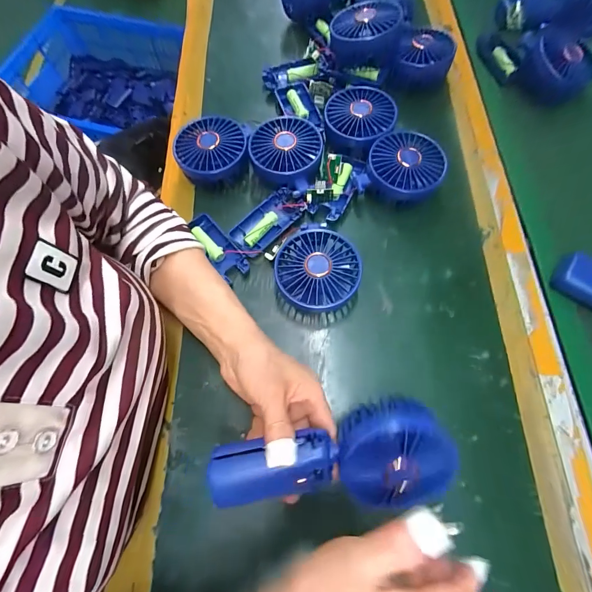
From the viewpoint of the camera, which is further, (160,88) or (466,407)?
(160,88)

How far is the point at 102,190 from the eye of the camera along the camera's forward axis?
268 millimetres

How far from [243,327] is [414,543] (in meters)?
0.184

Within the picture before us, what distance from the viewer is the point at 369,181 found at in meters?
0.374

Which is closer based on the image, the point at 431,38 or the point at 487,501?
the point at 487,501

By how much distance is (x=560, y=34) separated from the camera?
19.51 inches

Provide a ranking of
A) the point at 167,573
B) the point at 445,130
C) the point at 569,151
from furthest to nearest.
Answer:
the point at 569,151 > the point at 445,130 > the point at 167,573

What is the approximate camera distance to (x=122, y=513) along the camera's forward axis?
220 millimetres

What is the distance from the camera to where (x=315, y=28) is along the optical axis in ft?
1.627

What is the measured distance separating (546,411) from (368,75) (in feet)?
1.447

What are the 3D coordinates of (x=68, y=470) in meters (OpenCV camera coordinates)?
(-0.126, 0.097, 0.177)

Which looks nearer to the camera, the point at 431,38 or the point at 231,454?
the point at 231,454

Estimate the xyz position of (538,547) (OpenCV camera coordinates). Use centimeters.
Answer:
(20.3, 21.1, 26.7)

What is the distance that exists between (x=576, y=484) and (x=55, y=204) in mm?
461

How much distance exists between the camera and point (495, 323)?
1.078 ft

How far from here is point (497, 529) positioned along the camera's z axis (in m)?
0.273

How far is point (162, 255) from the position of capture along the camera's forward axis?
0.294 meters

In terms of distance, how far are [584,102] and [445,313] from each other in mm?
442

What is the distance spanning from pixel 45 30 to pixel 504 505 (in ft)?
6.089

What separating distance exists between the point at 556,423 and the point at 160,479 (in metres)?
0.370

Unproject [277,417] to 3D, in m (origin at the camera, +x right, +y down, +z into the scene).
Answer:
(-0.014, 0.090, 0.236)

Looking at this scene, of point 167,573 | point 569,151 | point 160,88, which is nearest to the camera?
point 167,573

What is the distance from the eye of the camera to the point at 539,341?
325mm
